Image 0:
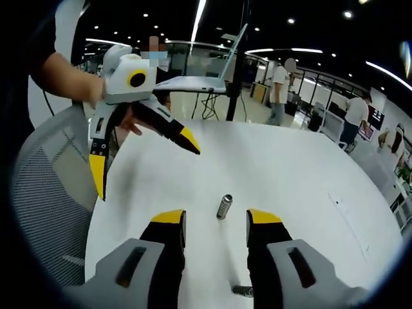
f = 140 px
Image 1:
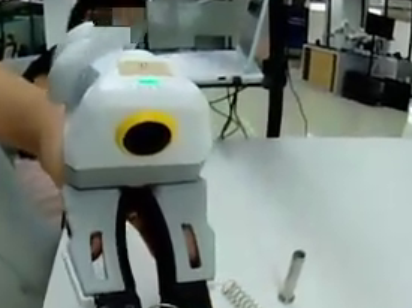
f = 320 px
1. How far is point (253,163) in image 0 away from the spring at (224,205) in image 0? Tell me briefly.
~0.20 m
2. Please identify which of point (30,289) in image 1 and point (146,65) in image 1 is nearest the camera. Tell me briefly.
That would be point (146,65) in image 1.
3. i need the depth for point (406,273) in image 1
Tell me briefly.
About 0.31 m.
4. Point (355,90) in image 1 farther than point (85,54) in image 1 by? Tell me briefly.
4.47 m more distance.
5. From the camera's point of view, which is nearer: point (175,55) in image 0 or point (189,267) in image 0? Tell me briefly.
It's point (189,267) in image 0.
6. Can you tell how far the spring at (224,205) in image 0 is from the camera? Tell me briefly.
The spring at (224,205) in image 0 sits about 0.19 m away.
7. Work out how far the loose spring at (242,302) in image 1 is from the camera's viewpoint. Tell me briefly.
The camera is 0.27 m from the loose spring at (242,302) in image 1.
